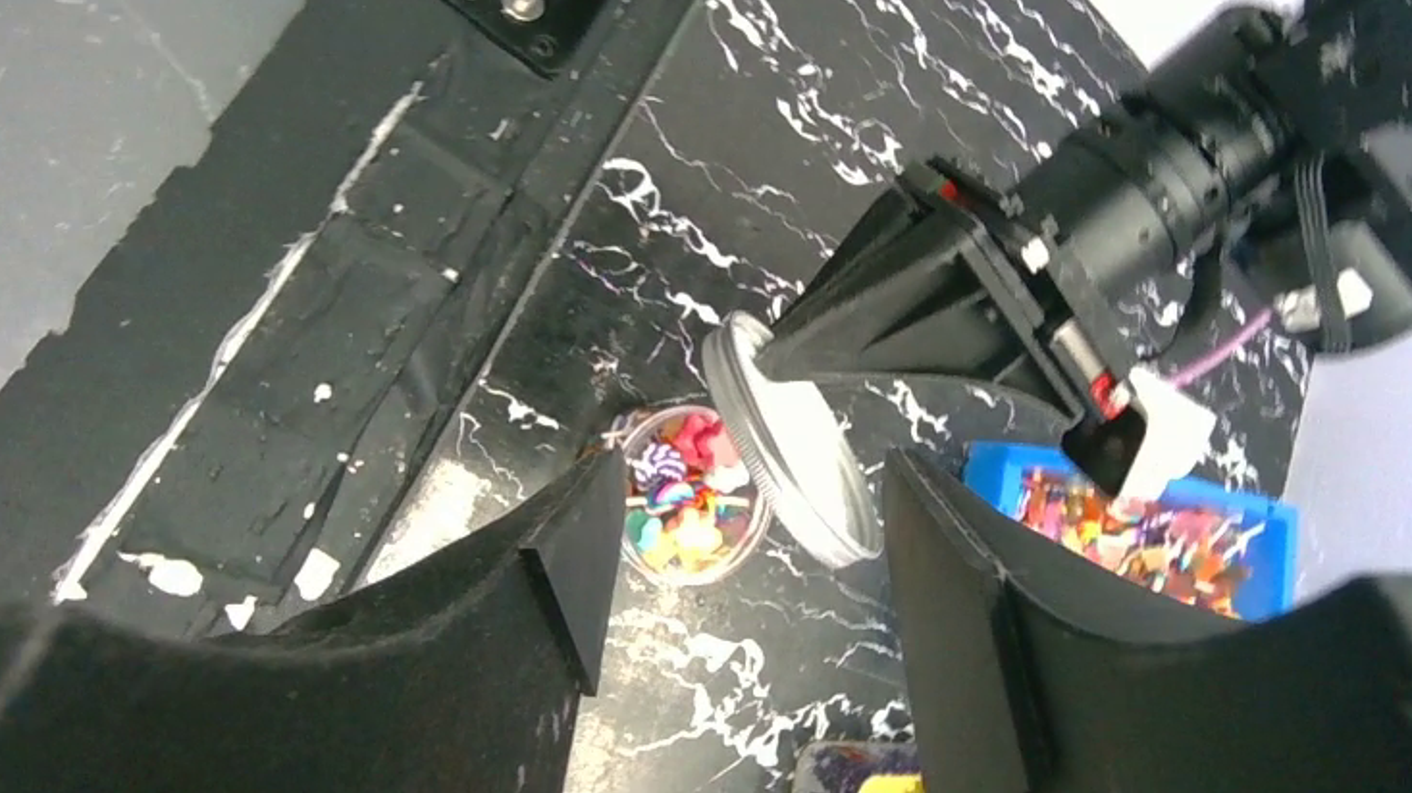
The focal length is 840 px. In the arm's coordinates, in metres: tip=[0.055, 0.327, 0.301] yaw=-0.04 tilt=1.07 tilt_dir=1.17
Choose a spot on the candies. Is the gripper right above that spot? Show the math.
Candies: pixel (682, 501)
Where the gripper would land: (414, 439)
Offset right in the image ≈ 0.115 m
Offset up in the image ≈ -0.031 m
Image right, in the arm's axes = (cos(yaw), sin(yaw)) = (cos(-0.04), sin(-0.04)) = (0.999, -0.040)
Image up, in the arm's axes = (-sin(yaw), cos(yaw)) = (0.040, 0.999)
Move = offset right × image right + offset up × image up = 0.115 × (0.999, -0.040) + (-0.031) × (0.040, 0.999) = (0.114, -0.036) m
New position = tip + move = (0.055, 0.327) + (0.114, -0.036) = (0.169, 0.291) m
Length of the move = √(0.114² + (-0.036)²) = 0.120 m
Lined up (within 0.02 m)? 0.120 ≥ 0.02, so no
